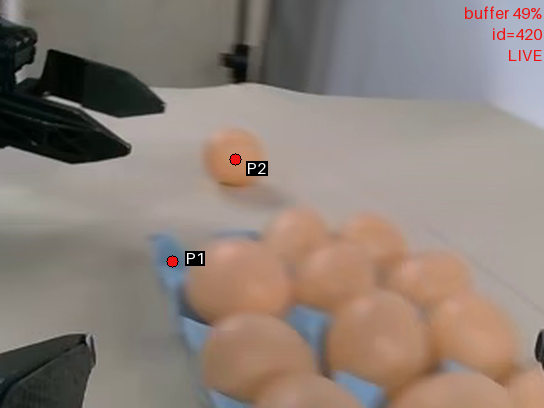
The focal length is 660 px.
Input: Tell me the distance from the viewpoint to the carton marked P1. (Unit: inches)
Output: 13 inches
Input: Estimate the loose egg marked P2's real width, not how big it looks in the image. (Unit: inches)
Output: 2 inches
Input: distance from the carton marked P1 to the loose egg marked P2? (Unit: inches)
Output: 7 inches
